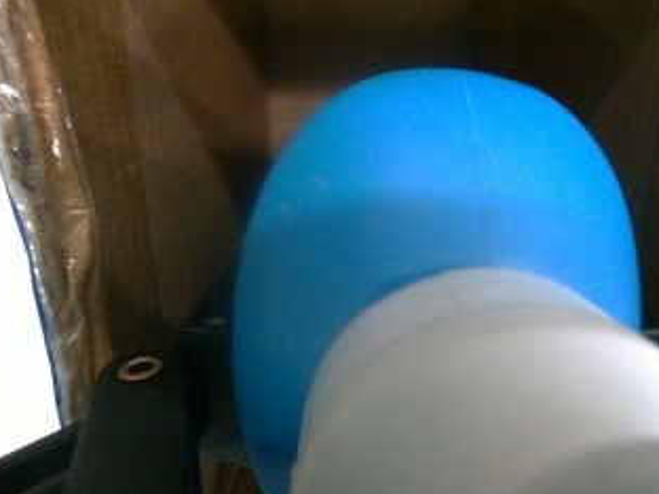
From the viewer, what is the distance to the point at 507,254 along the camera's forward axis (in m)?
0.067

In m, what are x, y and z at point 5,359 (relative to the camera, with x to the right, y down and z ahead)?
(-0.185, 0.065, 0.272)

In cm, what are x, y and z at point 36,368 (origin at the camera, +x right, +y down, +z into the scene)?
(-16.8, 7.0, 27.2)

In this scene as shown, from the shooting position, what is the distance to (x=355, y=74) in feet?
0.675

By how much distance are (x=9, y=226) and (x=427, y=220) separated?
25.5cm

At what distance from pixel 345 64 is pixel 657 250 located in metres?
0.162

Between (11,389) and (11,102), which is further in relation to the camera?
(11,389)

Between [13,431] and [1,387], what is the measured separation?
31 millimetres

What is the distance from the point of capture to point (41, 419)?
28.2 centimetres

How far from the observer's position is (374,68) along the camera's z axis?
204mm

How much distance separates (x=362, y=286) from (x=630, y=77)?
0.228ft

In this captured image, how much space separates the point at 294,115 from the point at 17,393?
23.1 centimetres

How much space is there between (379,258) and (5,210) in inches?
9.80

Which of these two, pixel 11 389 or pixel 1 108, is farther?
pixel 11 389

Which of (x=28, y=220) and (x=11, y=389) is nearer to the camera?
(x=28, y=220)

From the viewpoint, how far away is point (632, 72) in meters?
0.086

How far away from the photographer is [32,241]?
57 mm

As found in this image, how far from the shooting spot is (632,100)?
8.5cm

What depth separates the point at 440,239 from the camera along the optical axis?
67mm

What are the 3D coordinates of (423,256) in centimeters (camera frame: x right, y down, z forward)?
(1.4, 0.1, 6.7)

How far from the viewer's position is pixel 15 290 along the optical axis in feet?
0.851
